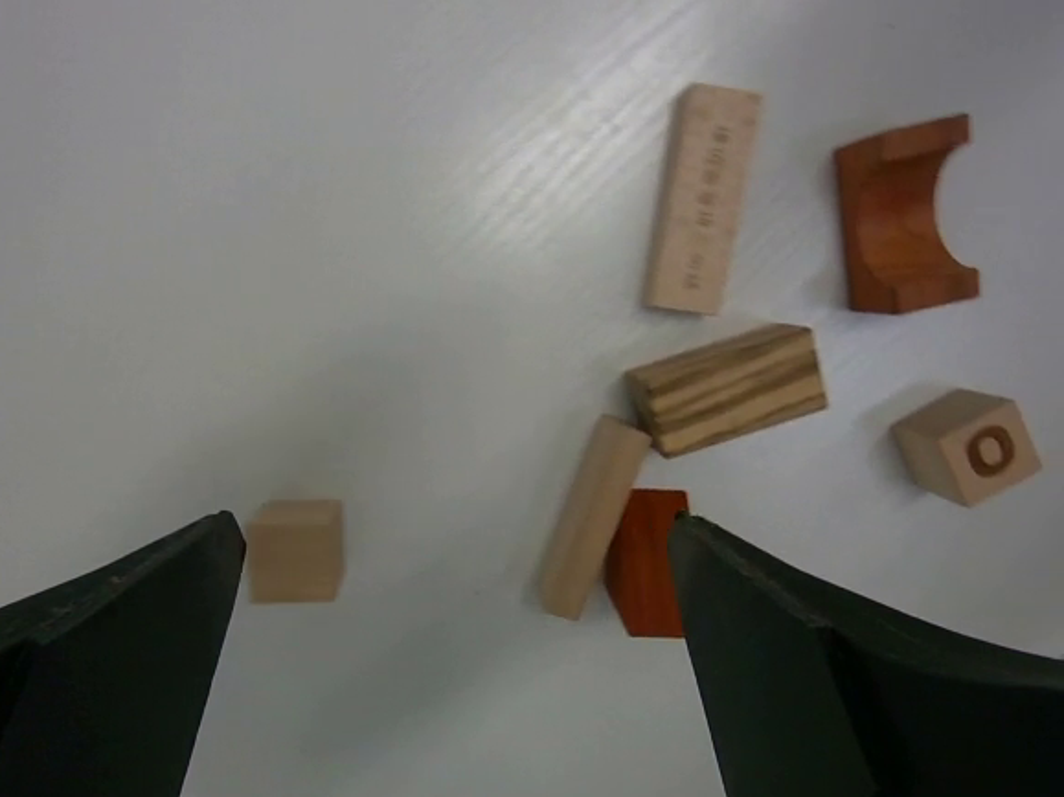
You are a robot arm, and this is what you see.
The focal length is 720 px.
[request] the light tan rectangle located at column 719, row 120 how wide
[reply] approximately 1.1 inches
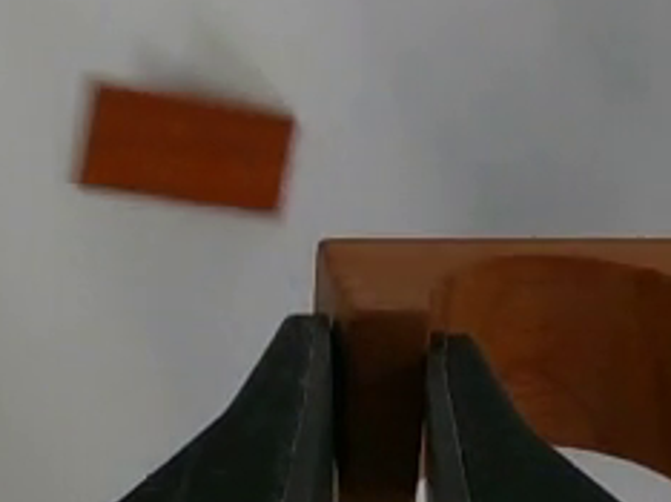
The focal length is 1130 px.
[request] the smaller block located at column 182, row 147 how wide
[reply] approximately 1.1 inches
